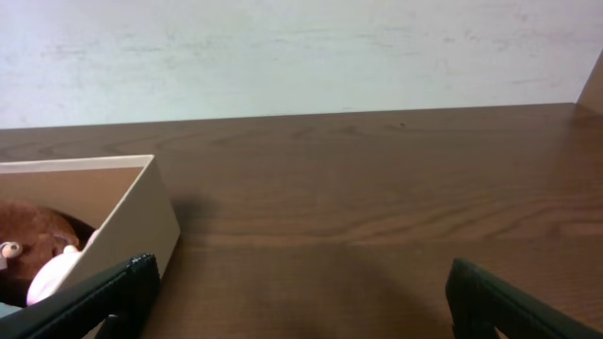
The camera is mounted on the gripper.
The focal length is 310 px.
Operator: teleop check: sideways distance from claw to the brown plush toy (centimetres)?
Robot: Roughly 22.7 cm to the left.
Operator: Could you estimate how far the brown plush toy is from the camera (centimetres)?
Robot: Roughly 26.0 cm from the viewpoint.
